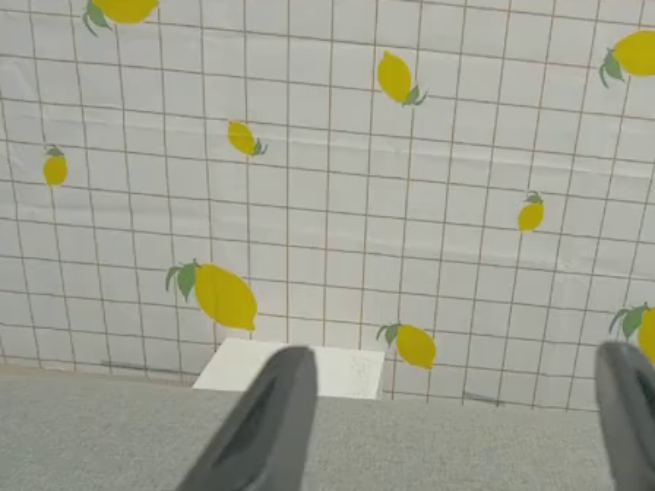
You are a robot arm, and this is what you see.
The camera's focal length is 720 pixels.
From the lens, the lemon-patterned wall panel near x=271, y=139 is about 90.0 centimeters away.
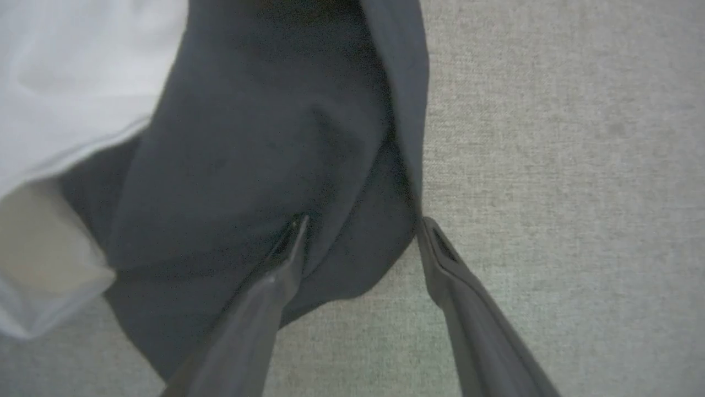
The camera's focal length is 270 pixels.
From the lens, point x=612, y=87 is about 12.3 centimeters away.
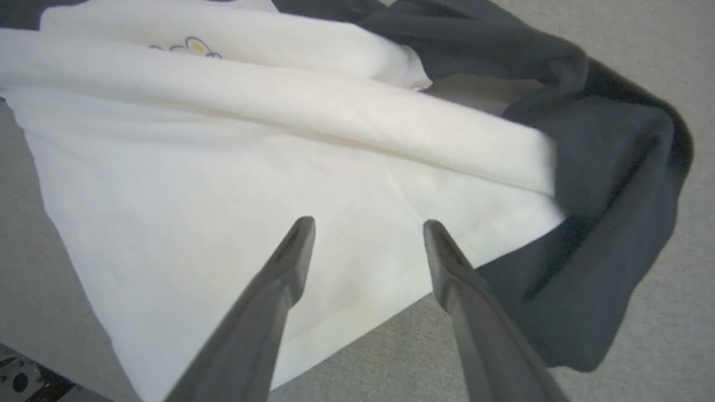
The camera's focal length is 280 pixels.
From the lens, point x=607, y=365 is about 15.3 centimeters away.
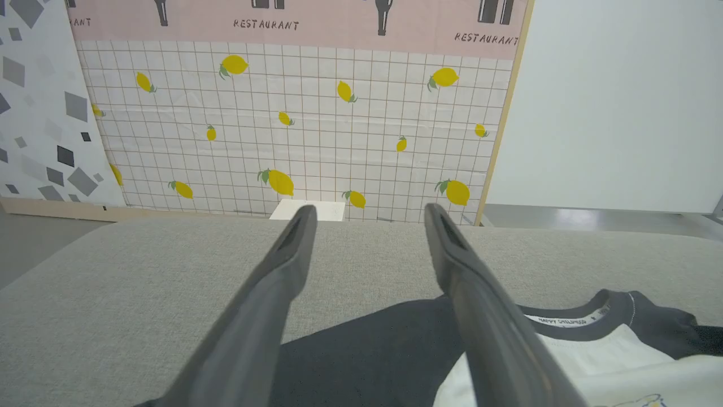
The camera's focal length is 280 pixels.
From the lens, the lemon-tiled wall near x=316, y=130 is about 85.0 centimeters away.
